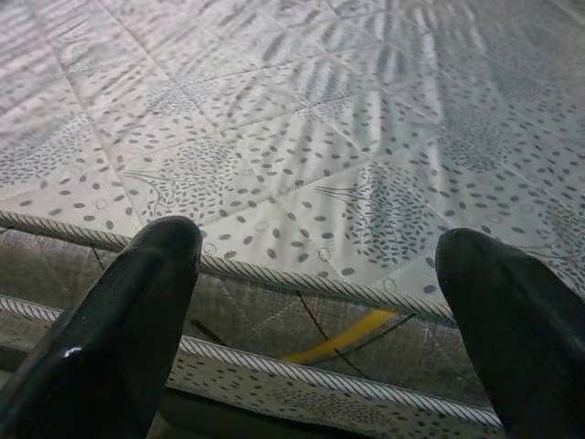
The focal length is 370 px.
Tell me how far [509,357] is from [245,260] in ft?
0.610

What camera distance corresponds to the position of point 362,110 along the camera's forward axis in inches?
14.53

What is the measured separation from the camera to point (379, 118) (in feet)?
1.180

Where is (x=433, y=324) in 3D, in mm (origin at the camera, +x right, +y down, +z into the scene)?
(82, 63, 221)

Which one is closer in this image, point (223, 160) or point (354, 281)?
point (354, 281)

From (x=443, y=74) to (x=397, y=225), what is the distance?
0.263 m

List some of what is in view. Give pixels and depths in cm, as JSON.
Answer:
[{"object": "yellow strip", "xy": [343, 337], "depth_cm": 22.9}]

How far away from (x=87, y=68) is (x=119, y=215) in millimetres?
247

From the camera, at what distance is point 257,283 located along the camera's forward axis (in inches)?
9.23

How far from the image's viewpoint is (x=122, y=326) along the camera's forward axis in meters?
0.060

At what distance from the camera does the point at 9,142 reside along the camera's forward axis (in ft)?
1.030

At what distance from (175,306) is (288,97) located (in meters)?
0.329

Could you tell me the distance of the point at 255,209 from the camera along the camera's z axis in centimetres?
27.0

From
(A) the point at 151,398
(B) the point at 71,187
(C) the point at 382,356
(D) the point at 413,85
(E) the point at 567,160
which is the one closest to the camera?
(A) the point at 151,398

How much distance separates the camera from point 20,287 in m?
0.266

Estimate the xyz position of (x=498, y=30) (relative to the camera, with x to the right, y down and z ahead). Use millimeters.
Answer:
(299, -278, 546)

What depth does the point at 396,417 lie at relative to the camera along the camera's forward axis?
0.282 meters

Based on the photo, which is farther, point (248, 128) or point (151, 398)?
point (248, 128)
